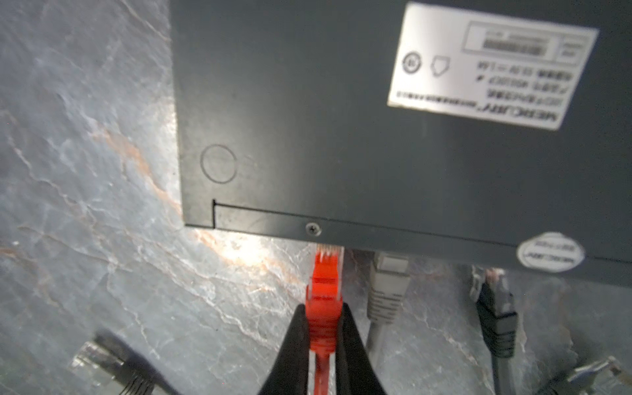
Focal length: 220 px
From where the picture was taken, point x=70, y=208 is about 0.101 meters away.
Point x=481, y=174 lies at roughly 0.064 meters from the camera.
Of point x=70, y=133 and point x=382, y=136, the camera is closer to point x=382, y=136.
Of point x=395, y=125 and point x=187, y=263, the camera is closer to point x=395, y=125.
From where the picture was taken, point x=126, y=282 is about 0.111 meters away.
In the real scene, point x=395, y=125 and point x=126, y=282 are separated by 0.141 meters, point to point.
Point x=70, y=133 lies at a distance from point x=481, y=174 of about 0.152 meters.
